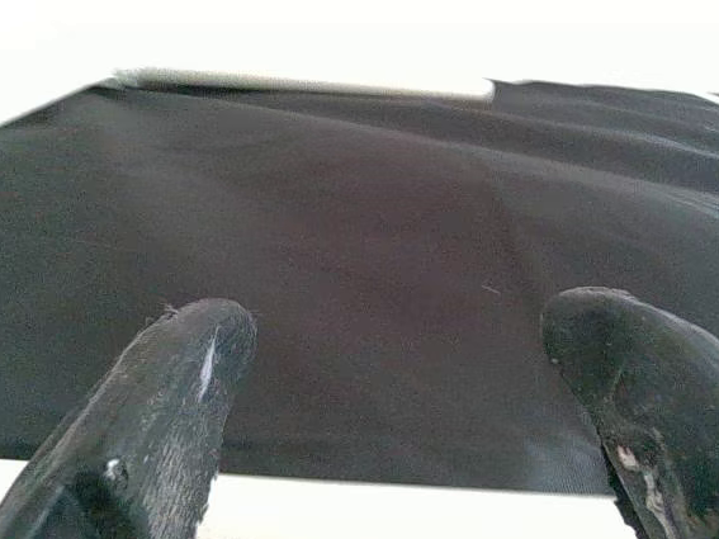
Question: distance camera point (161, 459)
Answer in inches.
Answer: Looks like 2.5 in.

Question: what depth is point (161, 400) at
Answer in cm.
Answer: 6.4 cm, roughly.

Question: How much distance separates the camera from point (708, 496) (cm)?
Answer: Approximately 6.2 cm.

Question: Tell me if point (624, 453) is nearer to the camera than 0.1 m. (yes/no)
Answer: yes

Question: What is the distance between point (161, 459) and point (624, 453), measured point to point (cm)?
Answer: The distance is about 6.6 cm.

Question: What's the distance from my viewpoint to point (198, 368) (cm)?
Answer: That's 7.3 cm.

